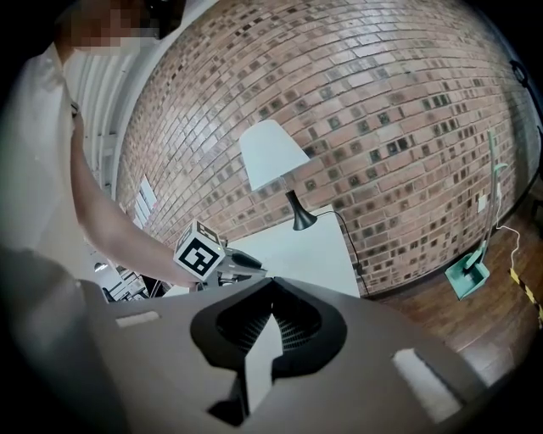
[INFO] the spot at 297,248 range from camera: 34.6 cm.
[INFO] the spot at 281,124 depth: 45.6 cm.
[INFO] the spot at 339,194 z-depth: 49.5 cm.
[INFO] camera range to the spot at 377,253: 52.8 cm.
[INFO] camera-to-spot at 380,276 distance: 56.5 cm.
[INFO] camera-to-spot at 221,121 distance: 51.7 cm.
